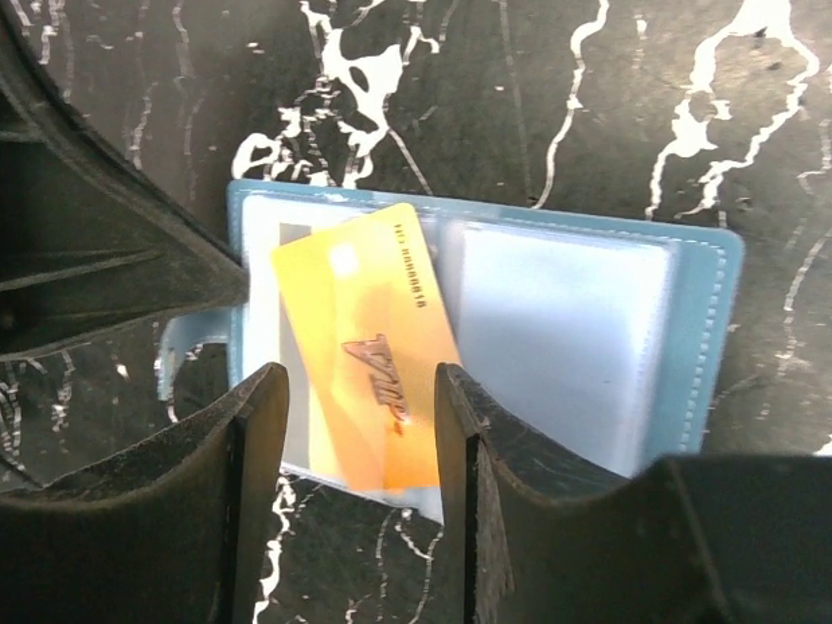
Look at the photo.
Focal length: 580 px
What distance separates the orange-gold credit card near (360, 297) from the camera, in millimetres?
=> Close to 178 mm.
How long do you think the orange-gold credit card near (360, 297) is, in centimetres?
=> It's about 8.5 cm long.
